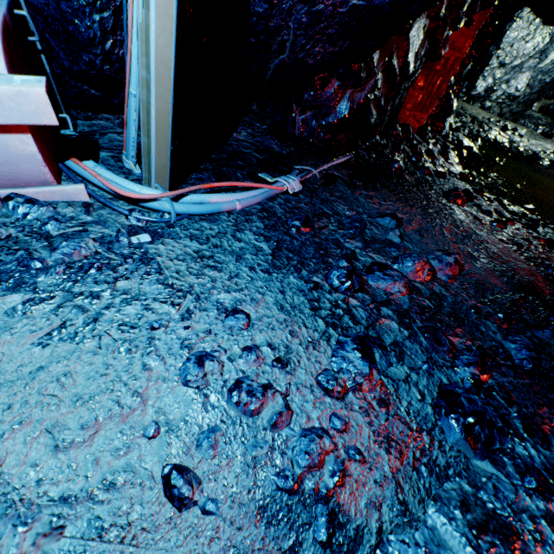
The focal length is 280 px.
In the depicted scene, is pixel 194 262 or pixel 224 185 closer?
pixel 194 262

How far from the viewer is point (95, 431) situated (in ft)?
3.18

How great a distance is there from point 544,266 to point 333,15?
10.4 feet

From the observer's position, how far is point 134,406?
1047 mm

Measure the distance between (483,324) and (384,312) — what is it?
0.80m

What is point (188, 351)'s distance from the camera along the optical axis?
49.0 inches

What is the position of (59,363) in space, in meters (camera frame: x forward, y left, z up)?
(1.08, 0.85, -0.34)

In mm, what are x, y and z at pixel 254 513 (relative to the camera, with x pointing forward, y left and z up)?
(931, 77, -796)

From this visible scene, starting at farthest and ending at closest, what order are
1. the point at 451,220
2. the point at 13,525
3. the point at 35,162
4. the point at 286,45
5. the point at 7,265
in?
the point at 451,220, the point at 286,45, the point at 35,162, the point at 7,265, the point at 13,525

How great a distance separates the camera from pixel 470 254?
104 inches

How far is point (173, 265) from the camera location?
5.15 feet

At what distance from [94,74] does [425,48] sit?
3.70 metres

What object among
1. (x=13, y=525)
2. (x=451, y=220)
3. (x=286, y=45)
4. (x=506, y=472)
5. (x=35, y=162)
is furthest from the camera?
(x=451, y=220)

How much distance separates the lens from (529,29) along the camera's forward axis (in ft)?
29.7

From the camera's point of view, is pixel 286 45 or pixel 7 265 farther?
pixel 286 45

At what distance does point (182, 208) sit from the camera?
71.8 inches

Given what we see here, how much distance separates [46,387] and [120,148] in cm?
201

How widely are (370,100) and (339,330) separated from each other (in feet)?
9.89

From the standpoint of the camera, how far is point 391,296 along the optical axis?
1.89 m

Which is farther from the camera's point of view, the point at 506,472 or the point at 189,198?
the point at 189,198

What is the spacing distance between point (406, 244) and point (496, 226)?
5.93ft

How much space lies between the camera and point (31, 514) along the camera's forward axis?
81cm

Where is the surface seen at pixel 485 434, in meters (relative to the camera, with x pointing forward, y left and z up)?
(1.31, -0.99, -0.74)
